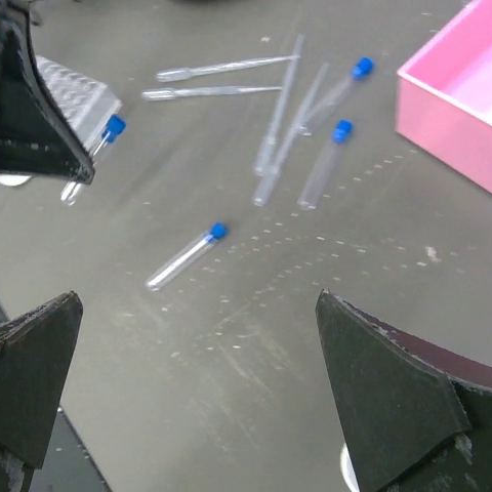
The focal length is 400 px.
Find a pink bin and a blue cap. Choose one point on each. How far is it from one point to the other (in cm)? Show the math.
Pink bin: pixel (489, 125), depth: about 24.2 cm
Blue cap: pixel (364, 67), depth: about 35.3 cm
Offset in the image plane: about 9.2 cm
Depth offset = 35.3 - 24.2 = 11.1 cm
Straight-line distance = sqrt(offset in the image plane^2 + depth offset^2) = sqrt(9.2^2 + 11.1^2) = 14.4 cm
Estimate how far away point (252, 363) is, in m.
0.319
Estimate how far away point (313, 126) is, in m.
0.362
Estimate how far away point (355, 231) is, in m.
0.321
